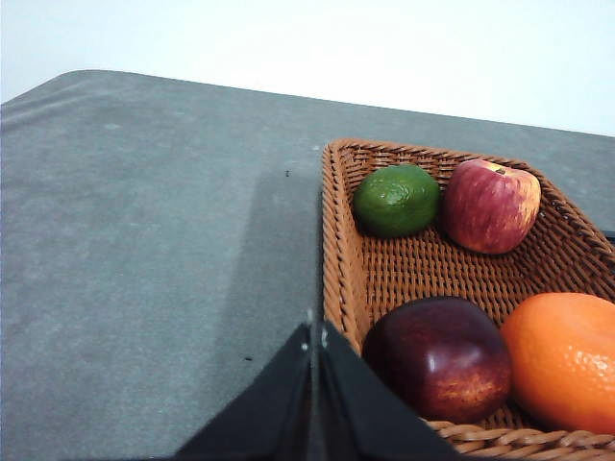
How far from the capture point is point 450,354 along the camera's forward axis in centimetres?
19.1

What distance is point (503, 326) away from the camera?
0.791ft

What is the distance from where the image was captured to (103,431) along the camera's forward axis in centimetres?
21.0

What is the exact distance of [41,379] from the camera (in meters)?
0.229

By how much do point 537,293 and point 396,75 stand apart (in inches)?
18.38

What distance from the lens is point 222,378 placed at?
24.5 cm

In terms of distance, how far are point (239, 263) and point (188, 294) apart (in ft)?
0.158

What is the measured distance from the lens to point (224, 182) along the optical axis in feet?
1.425

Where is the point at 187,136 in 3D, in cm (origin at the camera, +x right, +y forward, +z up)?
(-15.6, 51.7, 11.0)

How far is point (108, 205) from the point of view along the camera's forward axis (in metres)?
0.373

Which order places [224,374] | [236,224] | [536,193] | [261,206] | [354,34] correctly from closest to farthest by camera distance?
[224,374] < [536,193] < [236,224] < [261,206] < [354,34]

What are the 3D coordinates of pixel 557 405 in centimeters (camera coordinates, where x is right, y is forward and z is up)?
(11.0, 20.2, -8.1)

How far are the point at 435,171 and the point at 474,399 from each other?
255 mm

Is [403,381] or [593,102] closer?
[403,381]

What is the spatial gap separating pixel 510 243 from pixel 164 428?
26.9 centimetres

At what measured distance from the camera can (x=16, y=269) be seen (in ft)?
0.966

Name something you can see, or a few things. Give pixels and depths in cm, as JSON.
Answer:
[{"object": "dark plum-like fruit", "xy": [441, 357], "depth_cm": 19.0}, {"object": "red apple", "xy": [489, 204], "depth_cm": 32.5}]
